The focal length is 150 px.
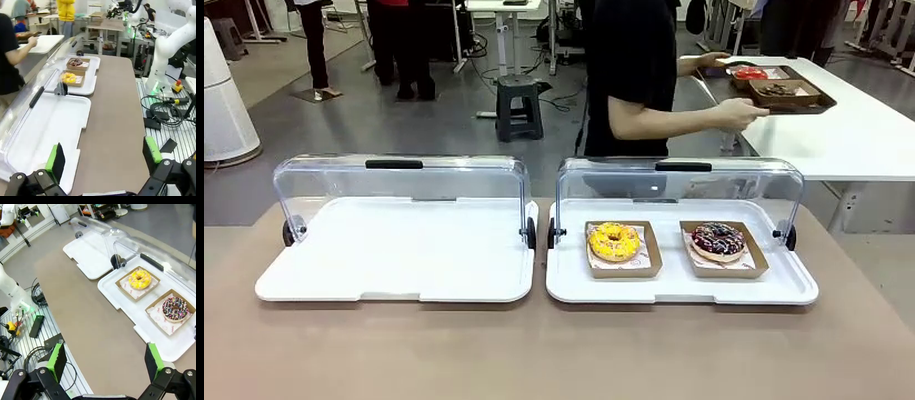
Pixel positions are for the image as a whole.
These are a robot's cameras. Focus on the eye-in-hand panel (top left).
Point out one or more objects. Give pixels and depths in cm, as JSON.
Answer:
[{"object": "chocolate donut", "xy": [76, 62], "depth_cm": 94.3}, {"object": "yellow donut", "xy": [68, 77], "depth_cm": 80.7}]

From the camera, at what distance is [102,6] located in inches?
122.15

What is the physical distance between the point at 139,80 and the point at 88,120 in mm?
754

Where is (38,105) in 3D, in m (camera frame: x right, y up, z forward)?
(-0.276, -0.035, 0.652)

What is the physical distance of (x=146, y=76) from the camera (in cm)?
279.5

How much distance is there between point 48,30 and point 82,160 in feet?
14.578

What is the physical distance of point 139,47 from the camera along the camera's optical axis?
2871 mm

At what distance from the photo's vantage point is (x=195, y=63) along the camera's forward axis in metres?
3.144

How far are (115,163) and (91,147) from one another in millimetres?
103

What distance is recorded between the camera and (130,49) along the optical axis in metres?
3.120

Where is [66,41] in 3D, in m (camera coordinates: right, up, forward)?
(-0.190, 0.349, 0.845)

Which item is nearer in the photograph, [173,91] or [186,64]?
[173,91]

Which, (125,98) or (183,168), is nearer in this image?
(183,168)

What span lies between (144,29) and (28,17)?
351.4cm

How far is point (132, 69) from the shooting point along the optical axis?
996 millimetres

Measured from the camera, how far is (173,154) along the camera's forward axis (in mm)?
647

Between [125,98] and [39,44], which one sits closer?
[125,98]

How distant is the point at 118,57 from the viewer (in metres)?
1.140
